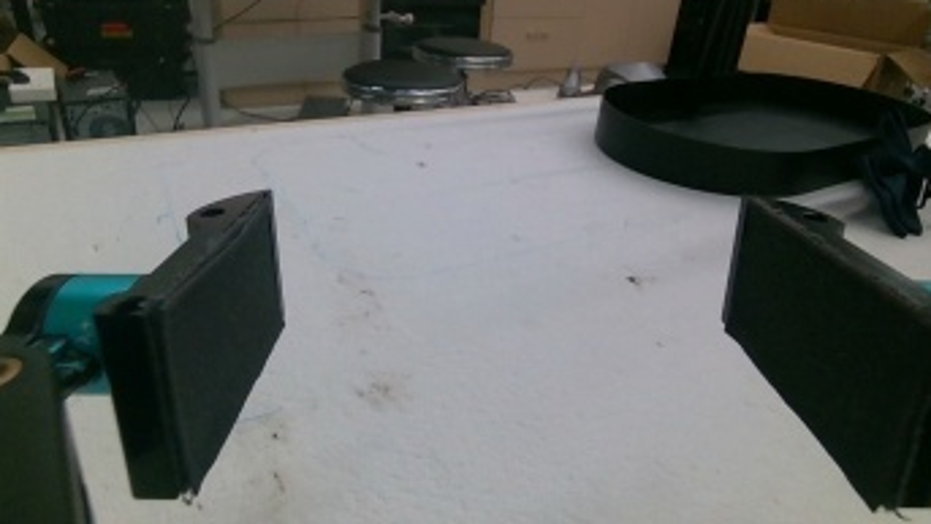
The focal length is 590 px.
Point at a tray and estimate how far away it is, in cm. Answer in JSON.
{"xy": [750, 128], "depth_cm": 51.4}
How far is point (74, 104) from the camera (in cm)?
123.8
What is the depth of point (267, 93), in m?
1.996
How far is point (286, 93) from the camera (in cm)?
202.6
